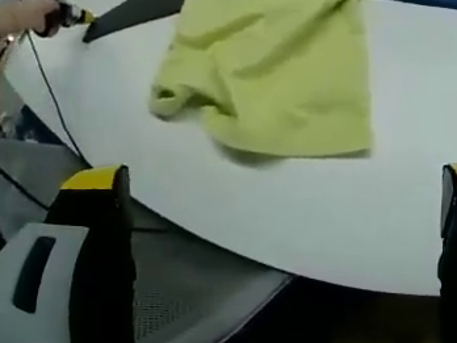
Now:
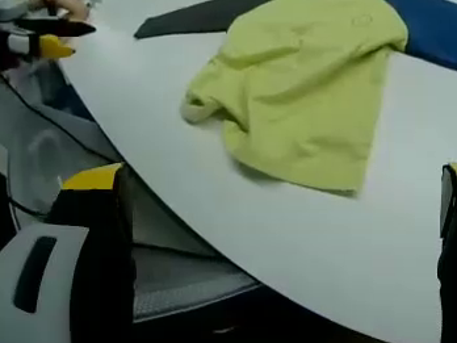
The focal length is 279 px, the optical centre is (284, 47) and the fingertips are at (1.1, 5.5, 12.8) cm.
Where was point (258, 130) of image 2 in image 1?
[243, 108]
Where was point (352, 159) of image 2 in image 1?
[355, 117]
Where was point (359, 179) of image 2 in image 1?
[366, 136]
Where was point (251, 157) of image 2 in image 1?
[243, 139]
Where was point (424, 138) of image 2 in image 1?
[420, 79]
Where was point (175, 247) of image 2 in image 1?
[175, 263]
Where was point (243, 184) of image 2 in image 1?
[238, 171]
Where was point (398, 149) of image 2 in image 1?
[397, 95]
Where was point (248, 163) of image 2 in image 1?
[241, 147]
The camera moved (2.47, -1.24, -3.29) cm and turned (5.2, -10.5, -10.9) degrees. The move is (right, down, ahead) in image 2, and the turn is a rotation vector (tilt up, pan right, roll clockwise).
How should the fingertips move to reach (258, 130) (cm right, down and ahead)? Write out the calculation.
Match in image 1: (243, 108)
Lens distortion: small
With the camera's turn undone = (243, 108) rotated by (-5.2, 10.5, 10.9) degrees = (281, 130)
Disparity in x = 281 − 258 = 23 px
Pixels from centre = 281 − 284 = -3 px
Depth = (focal length × move right − pixels from centre × move ahead) ÷ disparity = (279 × 2.47 − (-3) × (-3.29)) ÷ 23 = (689.13 − 9.87) ÷ 23 = 679.26 ÷ 23 = 29.5 cm
Right of the camera ≈ -2.9 cm
Down from the camera ≈ 9.1 cm
From the fingertips = (right, down, depth) − fingertips = (-2.9, 9.1, 29.5) − (1.1, 5.5, 12.8) = (-4.0, 3.6, 16.7) cm
Between the fingers? no
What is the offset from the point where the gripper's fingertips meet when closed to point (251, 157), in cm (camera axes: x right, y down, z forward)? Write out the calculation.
Match in image 1: (243, 139)
Lens distortion: small
With the camera's turn undone = (243, 139) rotated by (-5.2, 10.5, 10.9) degrees = (274, 161)
Disparity in x = 274 − 251 = 23 px
Pixels from centre = 274 − 284 = -10 px
Depth = (focal length × move right − pixels from centre × move ahead) ÷ disparity = (279 × 2.47 − (-10) × (-3.29)) ÷ 23 = (689.13 − 32.9) ÷ 23 = 656.23 ÷ 23 = 28.5 cm
Right of the camera ≈ -3.6 cm
Down from the camera ≈ 11.9 cm
From the fingertips = (right, down, depth) − fingertips = (-3.6, 11.9, 28.5) − (1.1, 5.5, 12.8) = (-4.7, 6.4, 15.7) cm
Between the fingers? no
